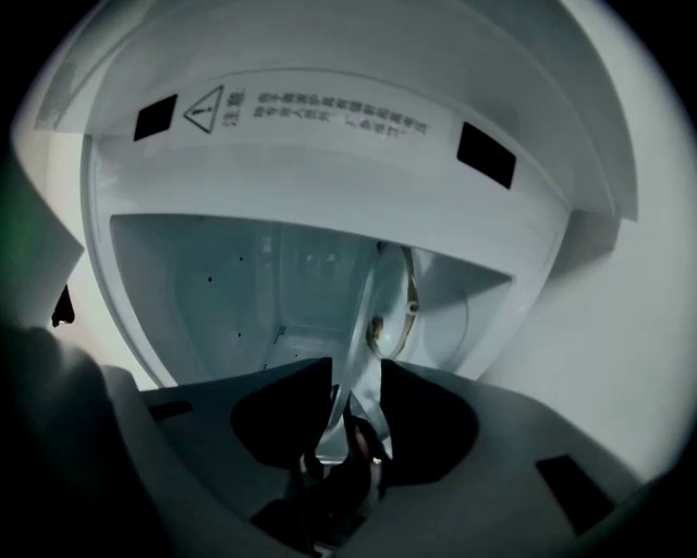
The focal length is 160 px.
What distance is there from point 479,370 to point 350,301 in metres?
0.257

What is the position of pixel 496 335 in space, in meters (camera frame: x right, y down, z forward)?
(0.082, 0.033, 0.072)

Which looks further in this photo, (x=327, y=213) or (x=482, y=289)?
(x=482, y=289)

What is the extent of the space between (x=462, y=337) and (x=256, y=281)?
0.243 metres

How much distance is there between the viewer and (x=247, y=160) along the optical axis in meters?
0.031

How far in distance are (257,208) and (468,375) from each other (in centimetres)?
14.6

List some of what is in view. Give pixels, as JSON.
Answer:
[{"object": "warning label", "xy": [328, 110]}]

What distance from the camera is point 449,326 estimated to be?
0.105 meters

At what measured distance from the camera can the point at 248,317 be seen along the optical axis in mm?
209

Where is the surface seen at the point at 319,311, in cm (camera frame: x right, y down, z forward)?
(-6.4, 7.0, 33.5)

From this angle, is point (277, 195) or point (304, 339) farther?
point (304, 339)

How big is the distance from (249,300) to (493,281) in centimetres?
25.8

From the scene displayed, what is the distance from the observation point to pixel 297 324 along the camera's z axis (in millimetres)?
345

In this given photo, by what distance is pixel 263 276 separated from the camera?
8.82 inches

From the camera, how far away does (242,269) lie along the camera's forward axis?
0.187m

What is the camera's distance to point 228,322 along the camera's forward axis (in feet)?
0.567

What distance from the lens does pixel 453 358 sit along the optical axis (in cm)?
9.5

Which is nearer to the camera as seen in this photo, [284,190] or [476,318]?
[284,190]
